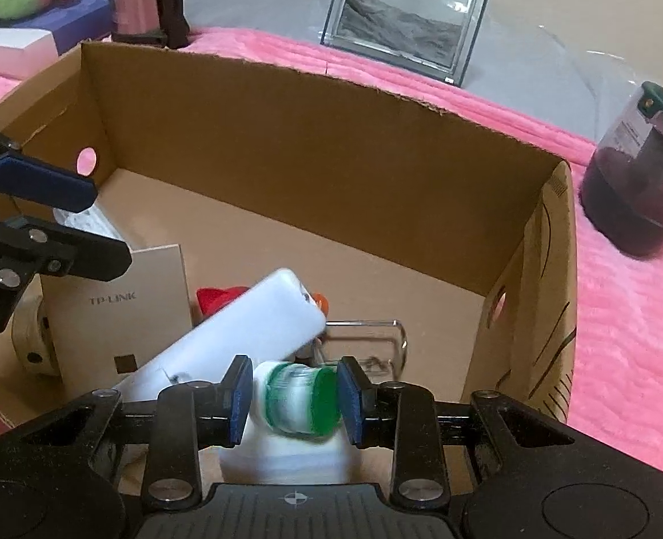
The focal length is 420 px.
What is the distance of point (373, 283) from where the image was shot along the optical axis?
29.1 cm

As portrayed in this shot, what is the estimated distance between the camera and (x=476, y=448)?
0.081m

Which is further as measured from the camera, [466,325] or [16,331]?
[466,325]

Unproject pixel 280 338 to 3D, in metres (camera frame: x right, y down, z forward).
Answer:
(-0.025, 0.034, 0.207)

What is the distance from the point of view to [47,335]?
20.5 centimetres

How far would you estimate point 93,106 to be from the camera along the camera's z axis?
0.280m

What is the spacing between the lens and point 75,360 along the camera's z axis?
206mm

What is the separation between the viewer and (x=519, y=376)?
0.490 ft

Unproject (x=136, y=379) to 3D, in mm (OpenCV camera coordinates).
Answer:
(-94, 54, 188)

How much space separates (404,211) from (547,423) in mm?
198

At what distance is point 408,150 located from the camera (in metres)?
0.226

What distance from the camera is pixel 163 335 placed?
0.720 feet

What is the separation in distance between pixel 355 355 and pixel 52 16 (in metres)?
0.680

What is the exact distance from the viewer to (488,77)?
0.579 m

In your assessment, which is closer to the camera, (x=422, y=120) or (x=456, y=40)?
(x=422, y=120)

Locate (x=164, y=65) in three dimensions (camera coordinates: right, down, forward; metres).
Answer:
(-0.105, -0.132, 0.237)

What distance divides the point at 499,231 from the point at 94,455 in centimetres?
23.6

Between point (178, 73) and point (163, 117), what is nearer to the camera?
point (178, 73)

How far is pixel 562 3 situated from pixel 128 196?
1066mm

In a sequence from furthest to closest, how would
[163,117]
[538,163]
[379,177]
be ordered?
[163,117], [379,177], [538,163]

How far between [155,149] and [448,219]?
0.224m

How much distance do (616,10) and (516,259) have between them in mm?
1008

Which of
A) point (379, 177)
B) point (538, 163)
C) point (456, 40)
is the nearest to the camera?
point (538, 163)
